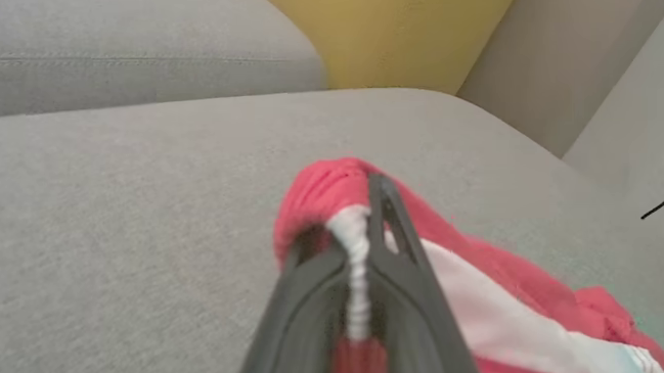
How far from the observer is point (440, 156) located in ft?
1.55

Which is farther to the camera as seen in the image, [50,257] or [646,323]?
[646,323]

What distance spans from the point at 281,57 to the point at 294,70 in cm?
2.7

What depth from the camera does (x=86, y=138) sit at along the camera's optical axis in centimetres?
31.0

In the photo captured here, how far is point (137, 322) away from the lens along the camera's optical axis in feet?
0.72

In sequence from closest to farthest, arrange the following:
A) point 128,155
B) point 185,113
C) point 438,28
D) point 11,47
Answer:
point 128,155
point 185,113
point 11,47
point 438,28

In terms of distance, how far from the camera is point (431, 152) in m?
0.47

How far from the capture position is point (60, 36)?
46.0cm

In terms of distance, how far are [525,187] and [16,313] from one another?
1.453ft

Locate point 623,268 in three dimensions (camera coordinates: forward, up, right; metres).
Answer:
(0.454, -0.076, 0.270)

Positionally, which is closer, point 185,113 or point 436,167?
point 185,113

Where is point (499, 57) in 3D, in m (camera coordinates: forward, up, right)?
(0.910, 0.242, 0.316)

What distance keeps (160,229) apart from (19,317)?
77 millimetres

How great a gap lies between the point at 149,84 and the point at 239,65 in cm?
12.0

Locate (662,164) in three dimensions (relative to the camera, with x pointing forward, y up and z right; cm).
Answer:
(97.5, 4.5, 67.1)

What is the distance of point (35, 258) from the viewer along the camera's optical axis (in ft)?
0.75

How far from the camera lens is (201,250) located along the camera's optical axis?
0.867 feet

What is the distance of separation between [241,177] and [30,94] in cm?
25.4

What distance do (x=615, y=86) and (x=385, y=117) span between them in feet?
2.46

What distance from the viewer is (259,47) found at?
63.5 centimetres

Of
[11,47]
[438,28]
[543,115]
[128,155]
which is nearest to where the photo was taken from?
[128,155]

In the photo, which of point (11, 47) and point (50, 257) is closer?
point (50, 257)

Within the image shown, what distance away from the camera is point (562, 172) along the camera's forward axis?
23.32 inches
